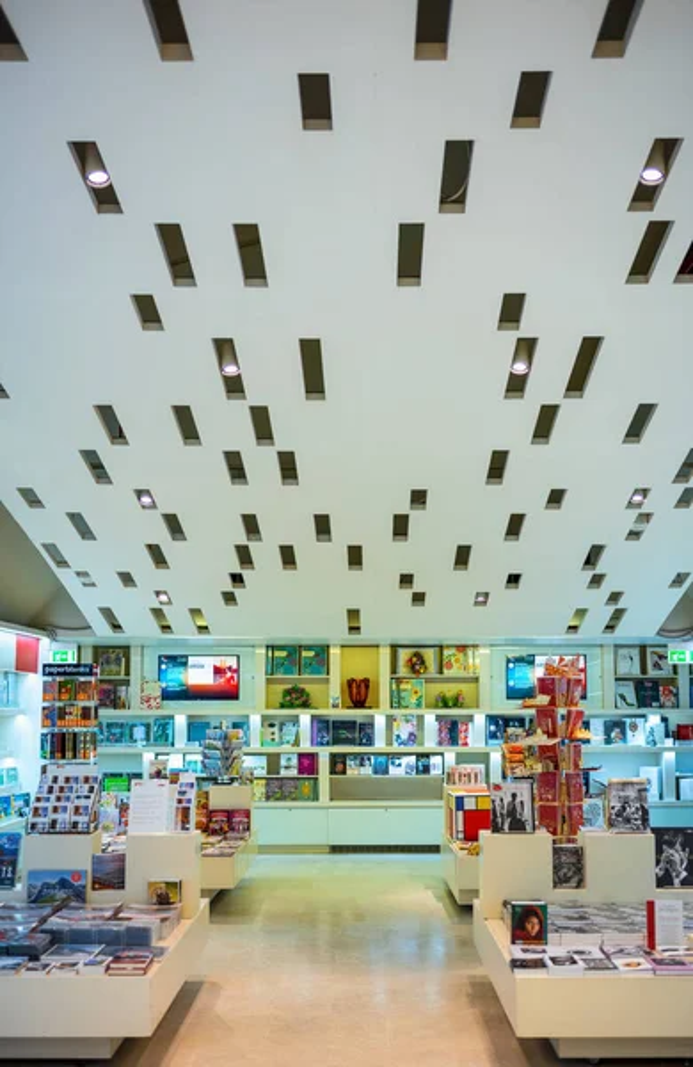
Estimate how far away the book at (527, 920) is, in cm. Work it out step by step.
Edge pixels: (527, 902), (527, 945)
Real span: about 22.5 cm
Span in pixels = 945 - 902 = 43 px
Focal length: about 1040 px
Depth = focal length * real span / span in pixels = 1040 * 22.5 / 43 = 544.2 cm
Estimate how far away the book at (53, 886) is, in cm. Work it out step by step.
Edge pixels: (26, 886), (87, 886)
Real span: about 35.6 cm
Span in pixels = 87 - 26 = 61 px
Depth = focal length * real span / span in pixels = 1040 * 35.6 / 61 = 607.0 cm
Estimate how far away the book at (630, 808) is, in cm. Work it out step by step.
Edge pixels: (628, 779), (627, 832)
Real span: about 31.8 cm
Span in pixels = sqrt((628 - 627)^2 + (832 - 779)^2) = 53 px
Depth = focal length * real span / span in pixels = 1040 * 31.8 / 53 = 624.0 cm
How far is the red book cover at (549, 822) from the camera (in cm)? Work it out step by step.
Edge pixels: (554, 803), (554, 838)
Real span: about 23.9 cm
Span in pixels = 838 - 803 = 35 px
Depth = focal length * real span / span in pixels = 1040 * 23.9 / 35 = 710.2 cm
